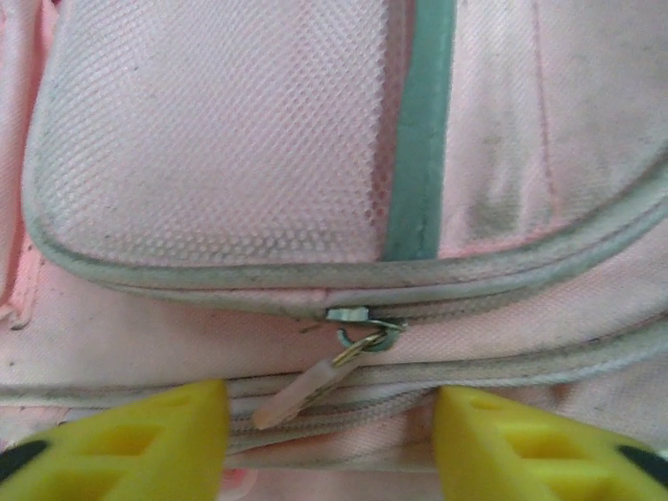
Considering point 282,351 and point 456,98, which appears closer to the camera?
point 456,98

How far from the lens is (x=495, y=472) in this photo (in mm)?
61

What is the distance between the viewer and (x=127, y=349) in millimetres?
108

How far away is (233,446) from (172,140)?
0.242 ft

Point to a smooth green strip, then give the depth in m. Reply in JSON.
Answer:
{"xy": [422, 136], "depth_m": 0.070}

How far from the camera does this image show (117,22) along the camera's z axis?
0.332ft

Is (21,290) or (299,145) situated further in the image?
(21,290)

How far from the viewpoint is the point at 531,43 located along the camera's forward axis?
0.074 metres

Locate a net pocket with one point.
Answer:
[219, 136]

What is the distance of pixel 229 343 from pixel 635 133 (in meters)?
0.089

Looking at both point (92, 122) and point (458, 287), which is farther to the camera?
point (92, 122)

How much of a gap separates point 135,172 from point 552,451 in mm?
98

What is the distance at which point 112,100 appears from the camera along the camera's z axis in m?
0.095

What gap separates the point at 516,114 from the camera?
7.0cm

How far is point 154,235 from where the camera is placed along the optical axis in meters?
0.083

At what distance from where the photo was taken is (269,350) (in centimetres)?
9.5

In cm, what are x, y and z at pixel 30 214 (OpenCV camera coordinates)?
(-6.6, -0.9, 9.1)

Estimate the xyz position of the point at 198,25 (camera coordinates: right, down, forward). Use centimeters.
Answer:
(-3.0, -5.4, 9.6)

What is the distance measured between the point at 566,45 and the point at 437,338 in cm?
5.9
